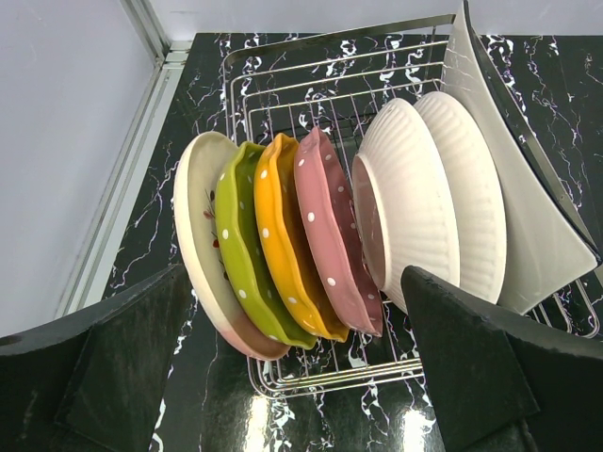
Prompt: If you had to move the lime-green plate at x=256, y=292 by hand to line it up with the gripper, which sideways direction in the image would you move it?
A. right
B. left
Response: A.

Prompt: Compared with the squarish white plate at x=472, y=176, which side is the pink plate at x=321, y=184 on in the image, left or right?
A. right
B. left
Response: B.

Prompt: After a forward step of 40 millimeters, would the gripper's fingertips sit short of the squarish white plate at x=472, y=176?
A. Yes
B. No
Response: A.

